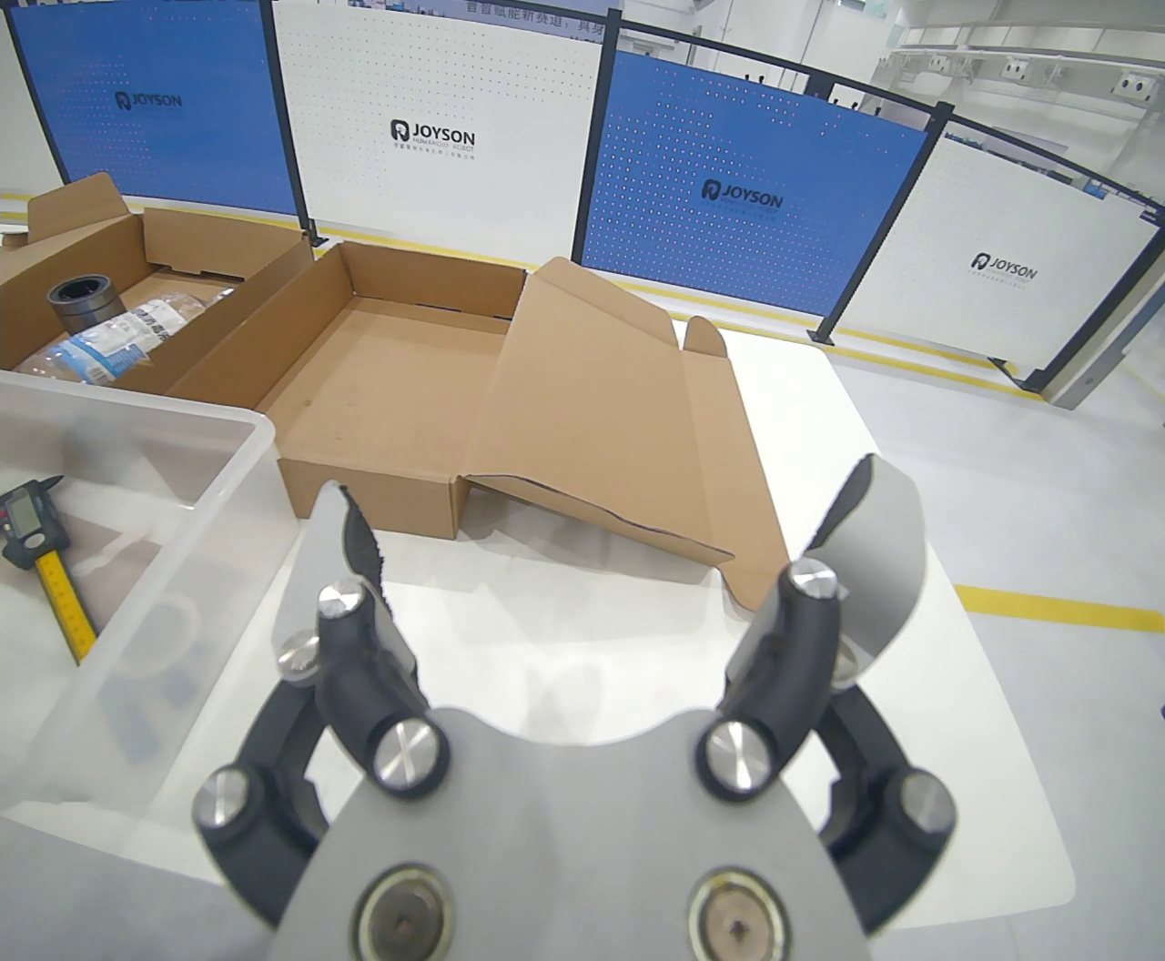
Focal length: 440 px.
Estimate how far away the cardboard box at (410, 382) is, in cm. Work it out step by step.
Actual size ≈ 48.3 cm
Endpoints: (219, 344), (756, 453)
Size in pixels = √((756 - 219)² + (453 - 344)²) = 548 px
Distance = focal length × actual size / size in pixels = 440 × 48.3 / 548 = 38.8 cm
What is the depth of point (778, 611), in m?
0.073
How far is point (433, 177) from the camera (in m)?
2.163
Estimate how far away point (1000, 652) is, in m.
1.225
